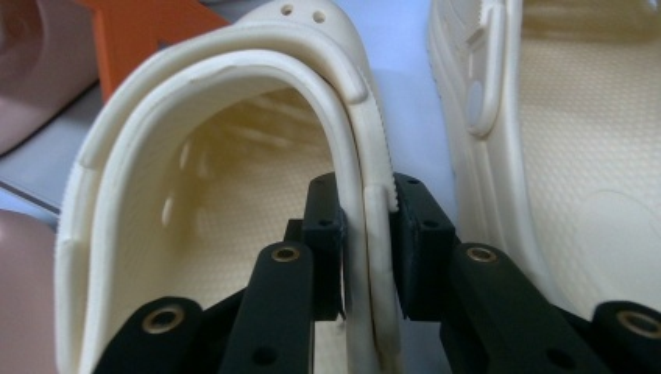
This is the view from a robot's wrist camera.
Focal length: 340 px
range offset point [50, 243] behind point [142, 314] (mm)	108
range offset point [560, 240] behind point [368, 243] (mm)	27
range offset point [630, 89] behind point [278, 264] (mm)	72
true distance point [630, 89] to point [368, 243] (mm)	141
estimated 3D distance, point [142, 314] to point [45, 95] (mm)	287
point [45, 95] distance from viewpoint (mm)	257
